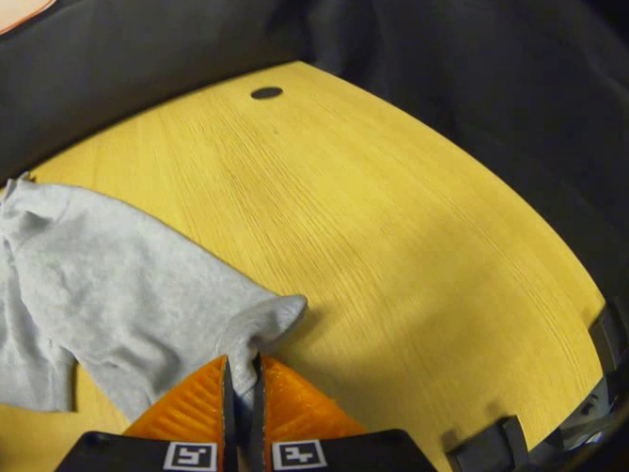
The surface at <378, 196> appears at a camera distance of 29.7 cm.
Looking at the surface at <165, 68> and the surface at <39, 281>, what sits nearer the lens is the surface at <39, 281>.
Going straight from the surface at <497, 260> to the surface at <165, 68> covers 62.1 cm.
The distance separating the surface at <225, 130> and the surface at <55, 416> is roughly 46.2 cm.
